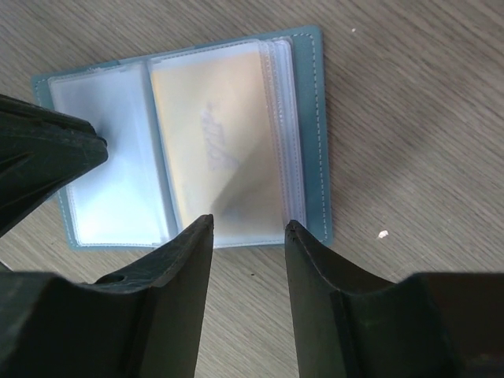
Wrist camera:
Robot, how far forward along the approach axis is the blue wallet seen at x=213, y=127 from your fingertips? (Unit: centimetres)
3 cm.
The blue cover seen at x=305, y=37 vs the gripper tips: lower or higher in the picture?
Higher.
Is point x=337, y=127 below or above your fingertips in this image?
Above.
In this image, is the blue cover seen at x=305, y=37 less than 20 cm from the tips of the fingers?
Yes.
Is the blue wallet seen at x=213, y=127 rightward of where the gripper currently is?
No.
